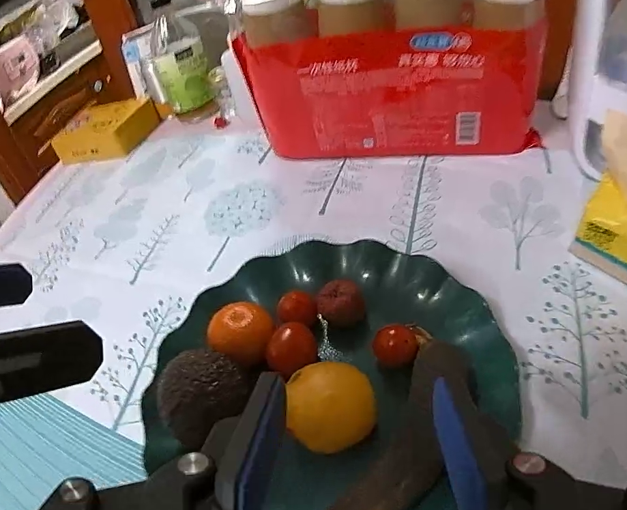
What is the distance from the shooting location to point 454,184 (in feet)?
1.240

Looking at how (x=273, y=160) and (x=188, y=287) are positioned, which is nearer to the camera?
(x=188, y=287)

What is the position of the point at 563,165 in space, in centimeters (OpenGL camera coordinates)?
(25.5, 9.6, -36.7)

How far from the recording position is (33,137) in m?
1.194

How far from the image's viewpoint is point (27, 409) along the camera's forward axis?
0.302 metres

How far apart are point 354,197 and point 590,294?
22.8 centimetres

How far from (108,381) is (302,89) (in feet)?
1.011

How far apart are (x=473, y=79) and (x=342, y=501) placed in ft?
1.119

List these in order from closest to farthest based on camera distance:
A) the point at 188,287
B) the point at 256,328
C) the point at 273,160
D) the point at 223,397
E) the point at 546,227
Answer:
the point at 223,397
the point at 256,328
the point at 546,227
the point at 188,287
the point at 273,160

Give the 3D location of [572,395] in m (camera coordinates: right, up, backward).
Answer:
(0.165, -0.090, -0.219)

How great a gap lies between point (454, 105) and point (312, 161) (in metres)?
0.166

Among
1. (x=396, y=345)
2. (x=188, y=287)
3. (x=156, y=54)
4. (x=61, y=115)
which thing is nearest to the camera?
(x=396, y=345)

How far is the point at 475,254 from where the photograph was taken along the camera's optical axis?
0.315 metres

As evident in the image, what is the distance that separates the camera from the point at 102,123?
57.8 cm

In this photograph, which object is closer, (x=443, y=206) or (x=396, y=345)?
(x=396, y=345)

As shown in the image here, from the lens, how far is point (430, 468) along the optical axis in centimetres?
18.7

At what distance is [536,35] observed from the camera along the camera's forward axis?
0.289 m

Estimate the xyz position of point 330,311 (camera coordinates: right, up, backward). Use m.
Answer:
(0.011, -0.038, -0.277)

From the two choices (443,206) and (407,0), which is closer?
(407,0)

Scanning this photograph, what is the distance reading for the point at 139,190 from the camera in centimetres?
49.3

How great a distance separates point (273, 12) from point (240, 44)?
5.6 cm

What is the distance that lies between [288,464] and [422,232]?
21.4 cm

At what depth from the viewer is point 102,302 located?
1.215 feet
